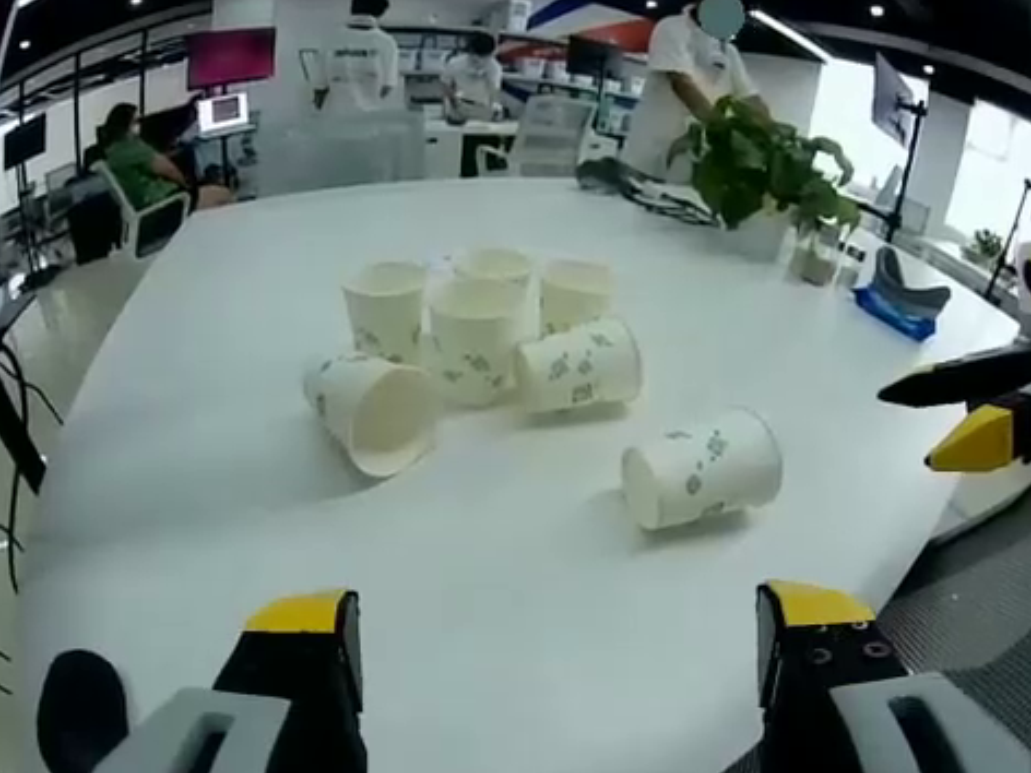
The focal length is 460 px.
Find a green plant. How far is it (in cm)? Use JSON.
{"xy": [754, 162], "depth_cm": 68.9}
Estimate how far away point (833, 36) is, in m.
3.328
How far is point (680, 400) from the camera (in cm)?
39.8
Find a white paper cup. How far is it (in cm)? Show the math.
Position in the image: (575, 291)
Opposite edges: (540, 298), (610, 298)
Apparent size = 610 - 540 = 70 px
Real size ≈ 5.8 cm
Distance from the camera = focal length × real size / apparent size = 460 × 5.8 / 70 = 38.1 cm
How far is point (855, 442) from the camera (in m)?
0.376
